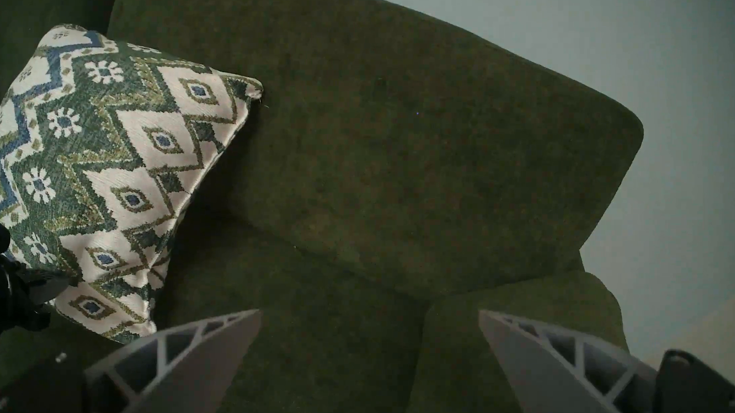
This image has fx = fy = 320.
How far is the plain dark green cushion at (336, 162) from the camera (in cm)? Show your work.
Real size ≈ 43.5 cm
Endpoints: (301, 246), (402, 7)
Size in pixels = √((402 − 301)² + (246 − 7)²) = 259 px
Distance from the camera = focal length × real size / size in pixels = 320 × 43.5 / 259 = 53.7 cm
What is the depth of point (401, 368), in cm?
50.0
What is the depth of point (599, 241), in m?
0.930
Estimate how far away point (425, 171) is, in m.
0.496
